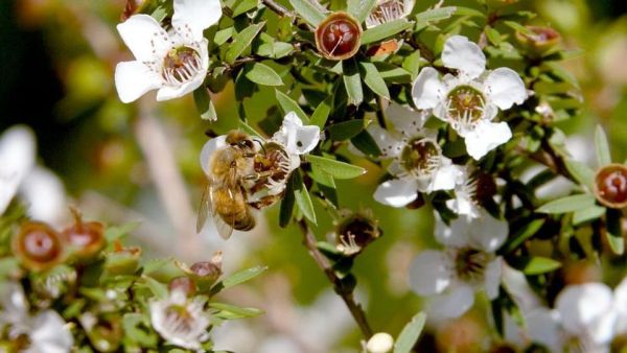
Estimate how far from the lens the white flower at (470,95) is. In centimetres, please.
About 18.9 cm.
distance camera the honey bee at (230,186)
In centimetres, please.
Depth: 19.5 cm.
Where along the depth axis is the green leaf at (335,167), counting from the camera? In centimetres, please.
About 18.1 cm from the camera.
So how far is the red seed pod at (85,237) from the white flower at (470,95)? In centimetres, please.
I get 5.3 cm.
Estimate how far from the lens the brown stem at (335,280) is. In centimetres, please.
Looks like 19.6 cm.
